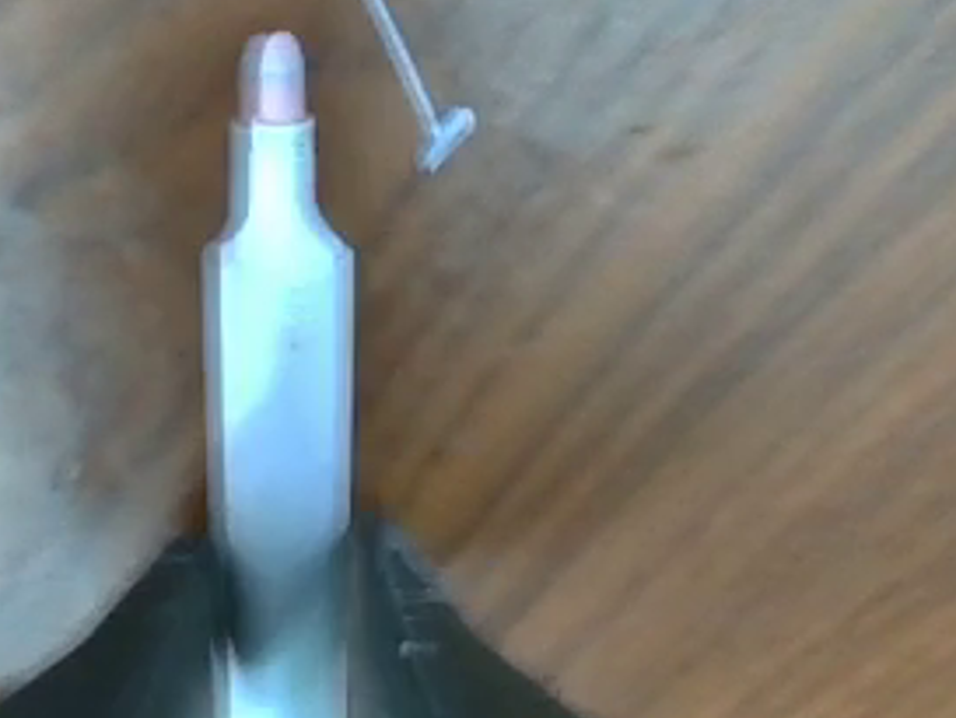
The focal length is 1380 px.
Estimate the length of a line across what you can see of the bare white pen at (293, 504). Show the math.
True size: about 1.4 cm
Opposite edges: (211, 504), (348, 504)
Size in the image = 348 - 211 = 137 px
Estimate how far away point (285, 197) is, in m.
0.126
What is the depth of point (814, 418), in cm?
14.5
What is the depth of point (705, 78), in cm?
12.8
